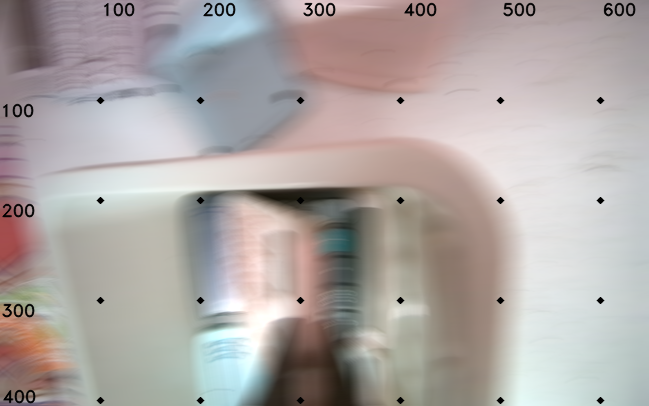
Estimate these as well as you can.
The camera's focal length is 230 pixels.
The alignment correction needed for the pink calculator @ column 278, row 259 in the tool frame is 17 millimeters left and 19 millimeters up.
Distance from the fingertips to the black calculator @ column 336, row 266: 86 millimeters.
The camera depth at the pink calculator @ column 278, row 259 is 105 millimeters.
